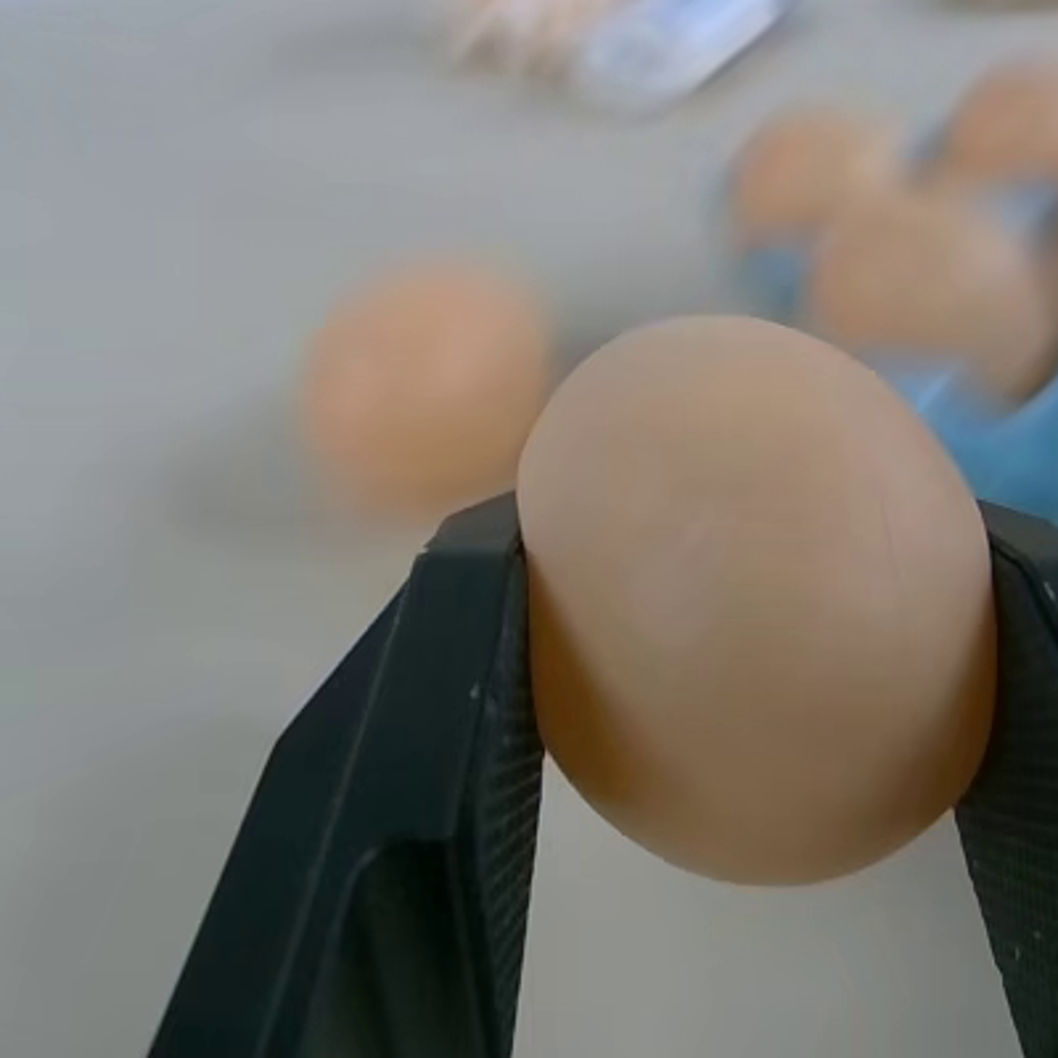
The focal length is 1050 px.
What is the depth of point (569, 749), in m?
0.081
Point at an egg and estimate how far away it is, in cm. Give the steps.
Location: (755, 540)
Edges: (530, 620), (988, 579)
Size in the image = √((988 - 530)² + (620 - 579)²) = 460 px
Actual size ≈ 3.5 cm
Distance from the camera = focal length · actual size / size in the image = 1050 · 3.5 / 460 = 8.0 cm
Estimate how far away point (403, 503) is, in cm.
18.3
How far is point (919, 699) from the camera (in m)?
0.075
